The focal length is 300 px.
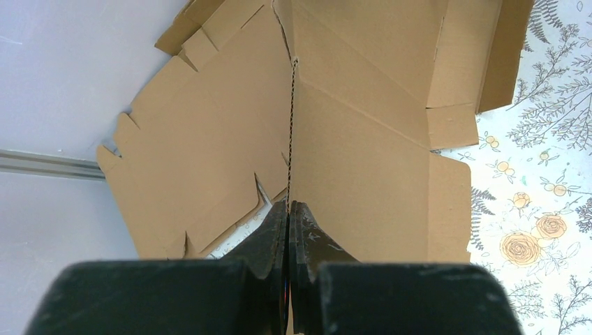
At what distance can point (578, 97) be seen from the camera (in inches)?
13.57

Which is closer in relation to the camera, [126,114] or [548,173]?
[548,173]

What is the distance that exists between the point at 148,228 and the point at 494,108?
609mm

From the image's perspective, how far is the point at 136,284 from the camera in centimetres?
3.2

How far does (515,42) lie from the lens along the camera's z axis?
1.192 ft

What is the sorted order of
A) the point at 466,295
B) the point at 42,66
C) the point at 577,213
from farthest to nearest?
the point at 42,66, the point at 577,213, the point at 466,295

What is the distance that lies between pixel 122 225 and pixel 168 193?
190 millimetres

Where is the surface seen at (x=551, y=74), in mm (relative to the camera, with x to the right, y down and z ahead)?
(306, -116, 358)

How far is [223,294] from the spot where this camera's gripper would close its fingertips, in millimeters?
118

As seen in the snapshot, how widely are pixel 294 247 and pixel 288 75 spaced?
45.4 centimetres

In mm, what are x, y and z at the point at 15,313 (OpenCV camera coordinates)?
(-404, 205, 428)

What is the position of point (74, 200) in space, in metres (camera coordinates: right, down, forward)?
(-0.466, 0.062, 0.621)

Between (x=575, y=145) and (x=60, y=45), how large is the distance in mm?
734

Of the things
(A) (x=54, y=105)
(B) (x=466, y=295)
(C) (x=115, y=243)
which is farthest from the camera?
(C) (x=115, y=243)

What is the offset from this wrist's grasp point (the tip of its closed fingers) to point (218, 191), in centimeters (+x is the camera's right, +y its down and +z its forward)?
(-13.6, 1.8, 38.0)

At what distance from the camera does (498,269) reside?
1.165 ft

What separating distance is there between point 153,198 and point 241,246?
575 millimetres

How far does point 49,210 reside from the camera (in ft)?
1.862

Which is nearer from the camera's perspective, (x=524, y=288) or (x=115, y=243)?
(x=524, y=288)

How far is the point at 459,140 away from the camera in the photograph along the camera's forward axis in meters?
0.386

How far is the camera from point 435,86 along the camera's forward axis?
1.314 ft

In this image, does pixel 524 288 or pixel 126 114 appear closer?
pixel 524 288

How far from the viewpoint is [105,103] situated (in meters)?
0.602

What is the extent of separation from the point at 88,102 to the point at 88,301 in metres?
0.687

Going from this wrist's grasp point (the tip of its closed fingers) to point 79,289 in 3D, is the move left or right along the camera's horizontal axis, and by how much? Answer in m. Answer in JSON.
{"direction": "left", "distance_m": 0.021}

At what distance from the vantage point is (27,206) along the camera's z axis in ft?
1.773

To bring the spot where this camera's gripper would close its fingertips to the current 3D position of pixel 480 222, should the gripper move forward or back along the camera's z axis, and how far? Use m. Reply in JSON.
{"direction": "forward", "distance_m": 0.220}
